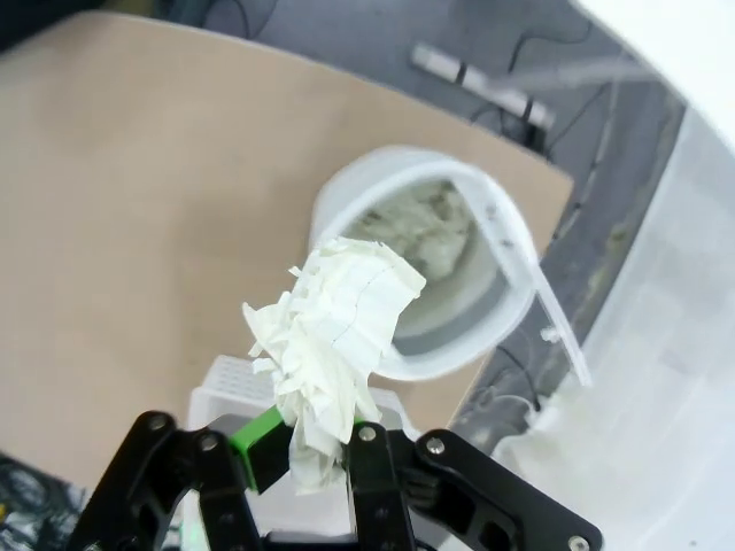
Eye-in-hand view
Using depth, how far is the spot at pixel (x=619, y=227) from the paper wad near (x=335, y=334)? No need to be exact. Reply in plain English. The distance is about 160 centimetres.
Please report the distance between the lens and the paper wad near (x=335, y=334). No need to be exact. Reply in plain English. 14 centimetres from the camera.
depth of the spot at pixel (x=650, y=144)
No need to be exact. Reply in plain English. The depth is 128 centimetres.
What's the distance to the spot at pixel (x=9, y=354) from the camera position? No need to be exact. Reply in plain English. About 37 centimetres from the camera.
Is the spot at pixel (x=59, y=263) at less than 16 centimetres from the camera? No.
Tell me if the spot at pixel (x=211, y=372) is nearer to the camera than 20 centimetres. No.
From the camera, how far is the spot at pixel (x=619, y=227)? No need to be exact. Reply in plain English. I'd estimate 139 centimetres.
